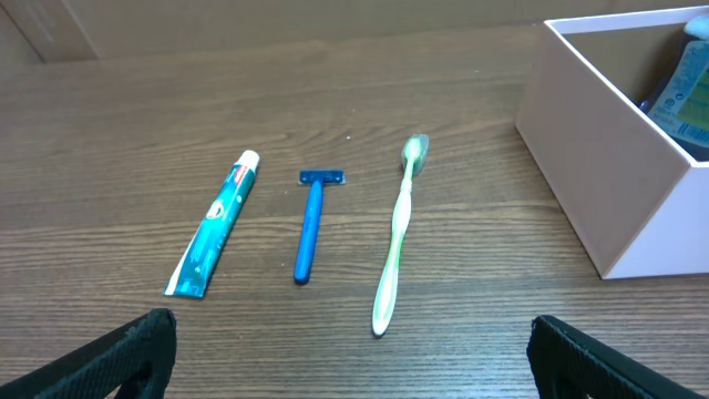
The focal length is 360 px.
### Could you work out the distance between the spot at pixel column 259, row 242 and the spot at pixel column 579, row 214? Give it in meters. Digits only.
0.245

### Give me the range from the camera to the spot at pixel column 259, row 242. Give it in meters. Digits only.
0.290

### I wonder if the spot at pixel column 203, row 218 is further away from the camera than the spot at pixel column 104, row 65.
No.

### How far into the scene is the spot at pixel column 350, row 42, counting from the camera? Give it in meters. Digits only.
0.545

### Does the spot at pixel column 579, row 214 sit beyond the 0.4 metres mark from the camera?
No.

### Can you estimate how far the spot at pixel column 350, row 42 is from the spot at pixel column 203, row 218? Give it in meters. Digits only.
0.367

